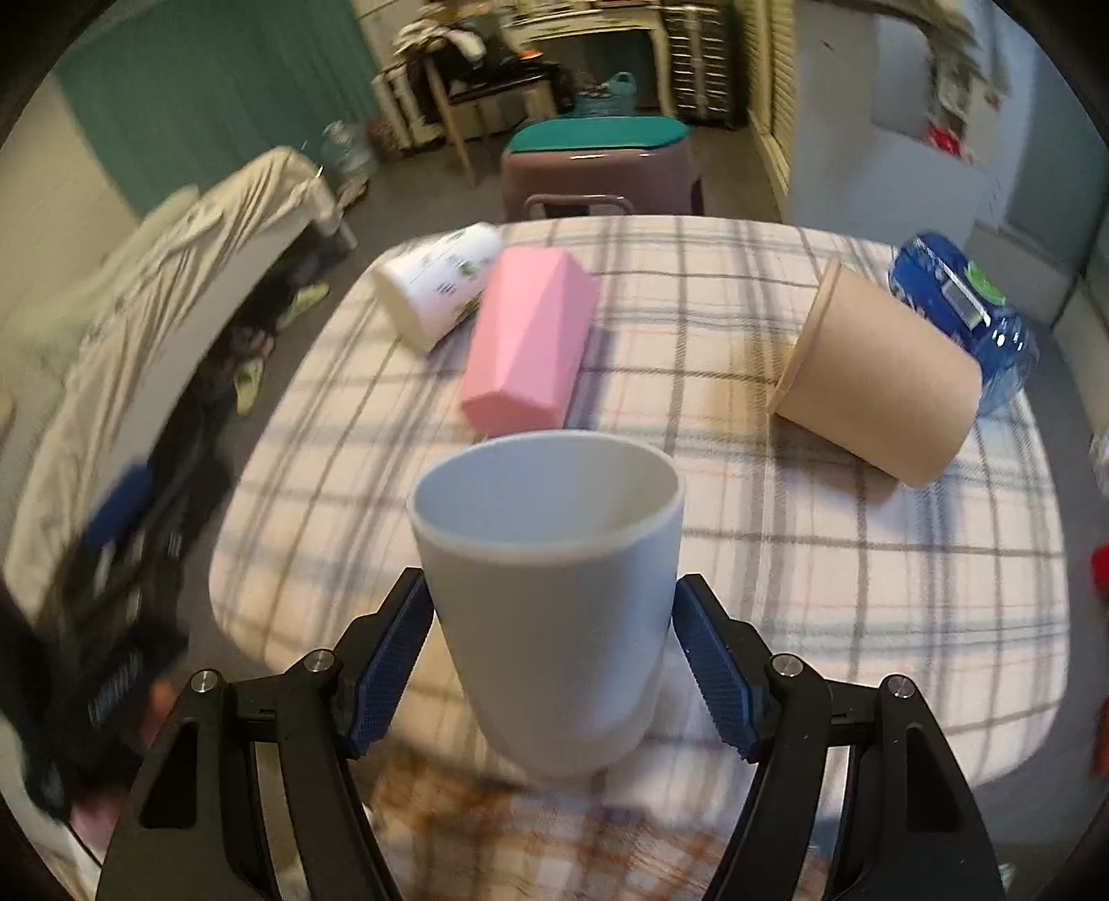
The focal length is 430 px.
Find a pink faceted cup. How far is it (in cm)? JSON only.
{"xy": [529, 346], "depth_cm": 19.3}
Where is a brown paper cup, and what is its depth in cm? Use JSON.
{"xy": [884, 378], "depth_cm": 12.8}
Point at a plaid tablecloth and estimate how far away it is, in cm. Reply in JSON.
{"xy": [796, 567], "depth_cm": 16.6}
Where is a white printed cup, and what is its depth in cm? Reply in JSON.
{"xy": [439, 284], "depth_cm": 24.0}
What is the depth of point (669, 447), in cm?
20.8
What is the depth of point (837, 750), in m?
0.122
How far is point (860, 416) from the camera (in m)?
0.142
